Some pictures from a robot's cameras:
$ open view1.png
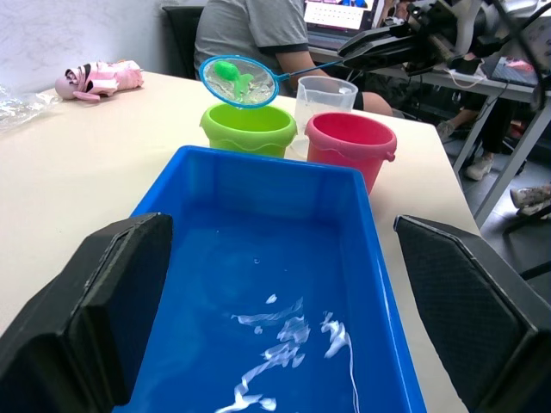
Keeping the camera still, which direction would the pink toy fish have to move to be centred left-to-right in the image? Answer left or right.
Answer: right
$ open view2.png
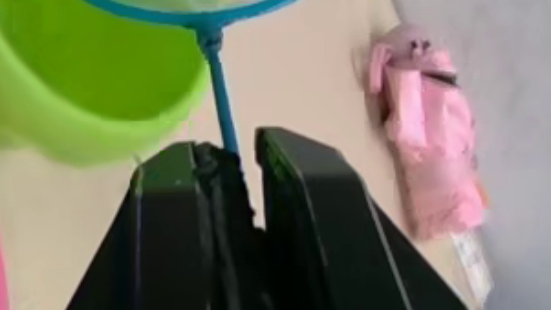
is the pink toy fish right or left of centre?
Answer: right
